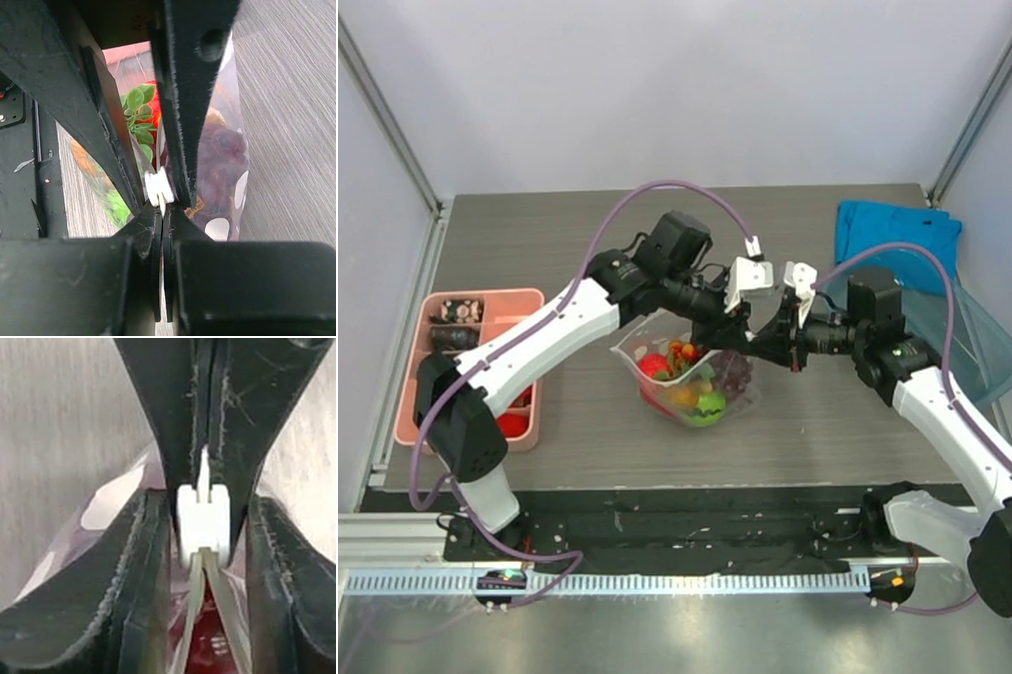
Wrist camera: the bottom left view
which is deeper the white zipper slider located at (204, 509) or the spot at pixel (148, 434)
Looks like the spot at pixel (148, 434).

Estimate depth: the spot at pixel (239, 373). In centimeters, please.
Close to 11.1 centimeters.

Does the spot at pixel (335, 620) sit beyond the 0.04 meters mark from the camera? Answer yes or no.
Yes.

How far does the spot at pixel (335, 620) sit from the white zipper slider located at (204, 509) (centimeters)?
Roughly 5.5 centimeters in a straight line.

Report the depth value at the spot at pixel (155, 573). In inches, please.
Approximately 4.6 inches.

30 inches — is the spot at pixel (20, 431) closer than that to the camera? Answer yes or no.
Yes.

